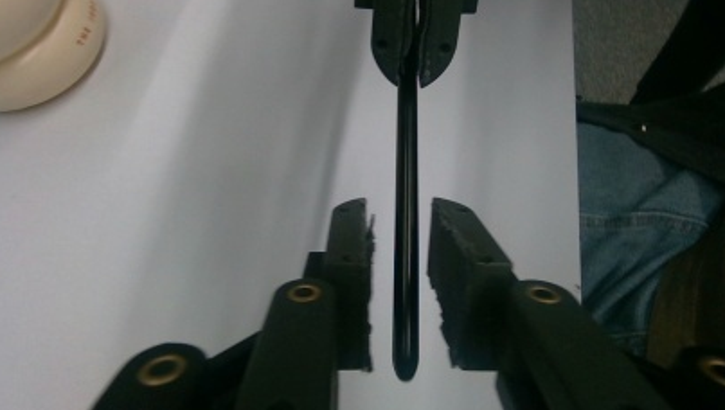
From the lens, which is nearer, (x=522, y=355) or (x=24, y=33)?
(x=522, y=355)

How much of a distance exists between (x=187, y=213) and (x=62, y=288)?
7.0 centimetres

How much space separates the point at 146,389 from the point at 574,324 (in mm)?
66

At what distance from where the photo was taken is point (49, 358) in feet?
0.60

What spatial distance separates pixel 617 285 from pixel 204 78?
0.33m

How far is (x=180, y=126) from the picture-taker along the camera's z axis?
0.732ft

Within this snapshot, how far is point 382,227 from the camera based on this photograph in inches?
7.94

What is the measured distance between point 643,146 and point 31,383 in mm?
441

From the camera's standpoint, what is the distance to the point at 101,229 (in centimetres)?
20.4

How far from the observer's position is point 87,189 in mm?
212

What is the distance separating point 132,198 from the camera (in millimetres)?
210

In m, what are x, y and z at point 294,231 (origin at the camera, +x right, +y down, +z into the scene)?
(-0.035, 0.013, 0.202)

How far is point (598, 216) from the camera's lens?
30.4 cm

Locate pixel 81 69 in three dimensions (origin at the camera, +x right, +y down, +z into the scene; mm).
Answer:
(-161, -78, 224)

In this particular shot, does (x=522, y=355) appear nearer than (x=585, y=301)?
Yes

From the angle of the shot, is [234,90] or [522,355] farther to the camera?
[234,90]

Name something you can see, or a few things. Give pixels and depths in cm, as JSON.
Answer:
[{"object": "thin black rod", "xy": [407, 214], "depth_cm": 9.8}]

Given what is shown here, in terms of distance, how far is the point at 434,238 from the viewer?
10.6 centimetres
